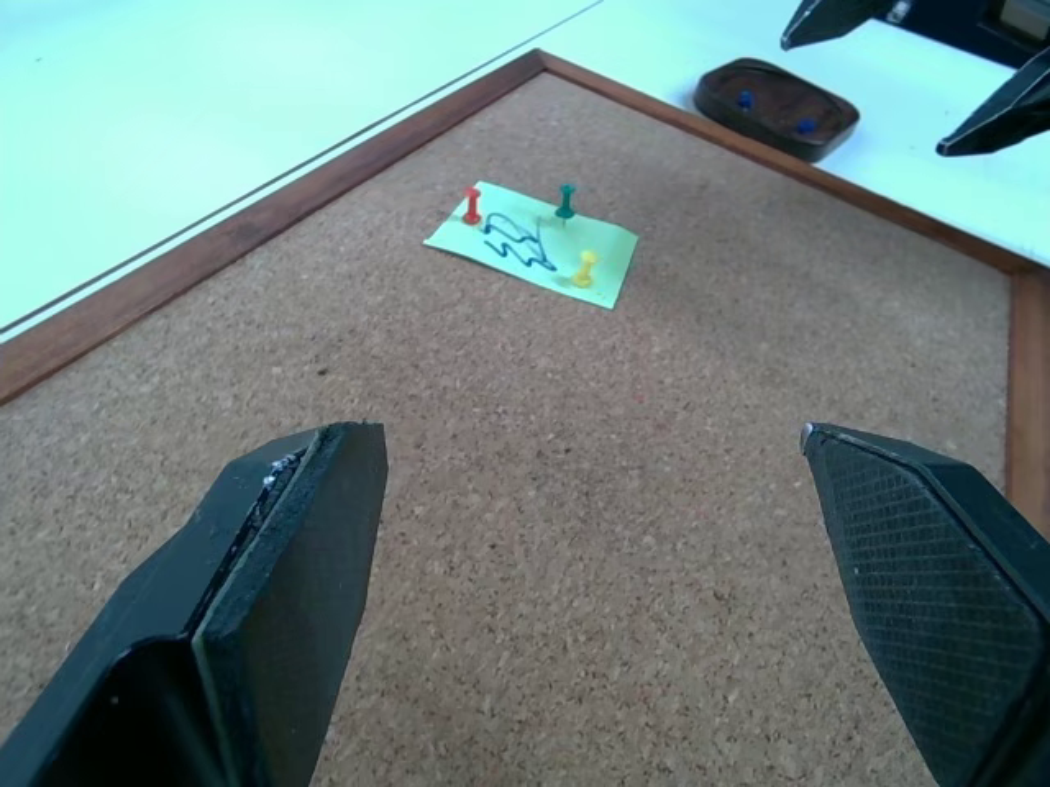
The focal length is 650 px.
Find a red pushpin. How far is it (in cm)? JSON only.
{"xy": [471, 217], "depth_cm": 26.5}
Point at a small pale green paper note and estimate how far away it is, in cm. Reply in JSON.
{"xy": [519, 238], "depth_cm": 26.1}
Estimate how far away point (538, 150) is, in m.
0.31
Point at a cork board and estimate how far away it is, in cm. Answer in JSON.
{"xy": [607, 602], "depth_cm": 16.7}
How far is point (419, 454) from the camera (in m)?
0.19
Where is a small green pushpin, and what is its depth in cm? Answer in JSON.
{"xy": [563, 212], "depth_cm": 27.5}
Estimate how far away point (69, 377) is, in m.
0.18
